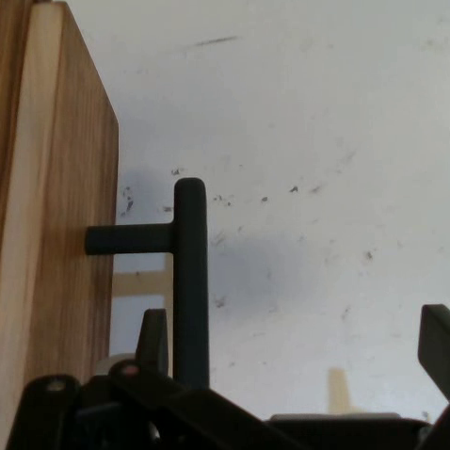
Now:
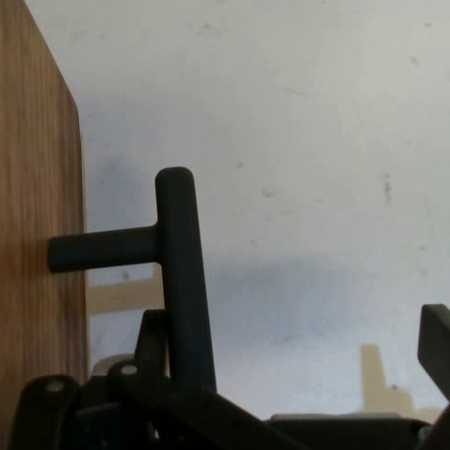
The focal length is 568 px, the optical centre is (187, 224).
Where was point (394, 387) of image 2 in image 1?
out of view
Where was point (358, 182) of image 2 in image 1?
out of view
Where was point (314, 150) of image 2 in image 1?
out of view
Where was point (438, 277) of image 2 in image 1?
out of view
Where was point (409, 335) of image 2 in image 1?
out of view
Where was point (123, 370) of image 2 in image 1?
on the gripper
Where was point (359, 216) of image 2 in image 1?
out of view
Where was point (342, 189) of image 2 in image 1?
out of view
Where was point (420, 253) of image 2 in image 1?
out of view
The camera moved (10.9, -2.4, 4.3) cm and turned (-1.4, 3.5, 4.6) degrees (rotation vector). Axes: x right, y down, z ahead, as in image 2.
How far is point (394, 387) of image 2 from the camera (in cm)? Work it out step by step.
Same point in image 1: out of view, so can't triangulate
Depth ≈ 24.0 cm
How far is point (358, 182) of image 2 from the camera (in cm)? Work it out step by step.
Same point in image 1: out of view, so can't triangulate
Depth ≈ 27.6 cm
